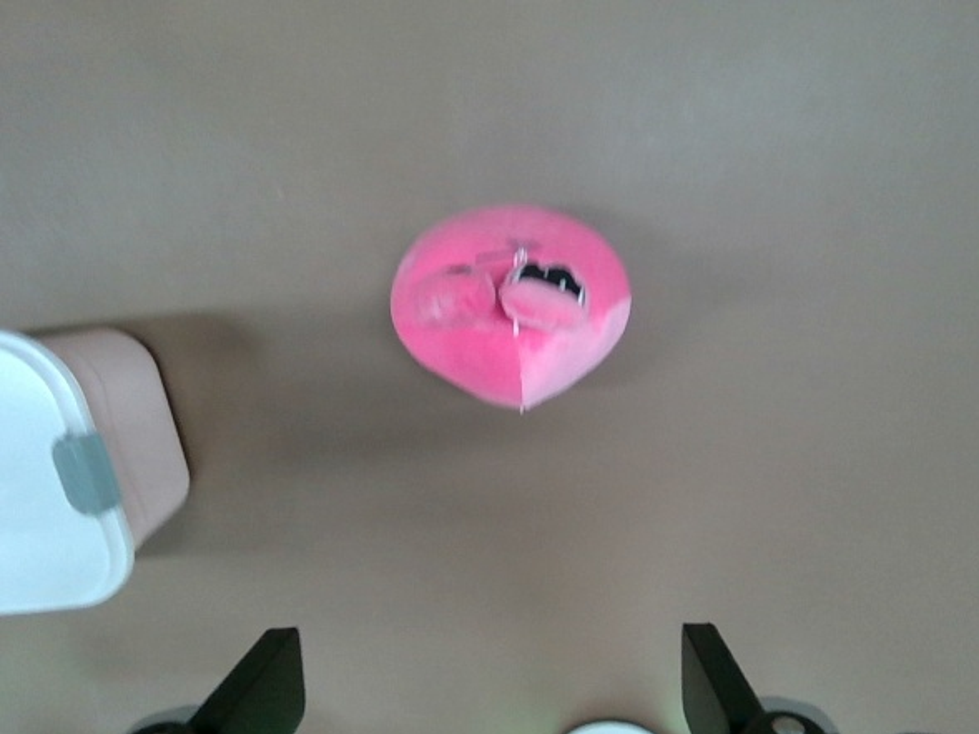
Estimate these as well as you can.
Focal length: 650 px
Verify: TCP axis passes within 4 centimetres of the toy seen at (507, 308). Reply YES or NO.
NO
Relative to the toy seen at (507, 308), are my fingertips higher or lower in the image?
lower
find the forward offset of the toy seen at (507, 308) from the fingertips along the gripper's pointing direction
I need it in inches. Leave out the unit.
10.2
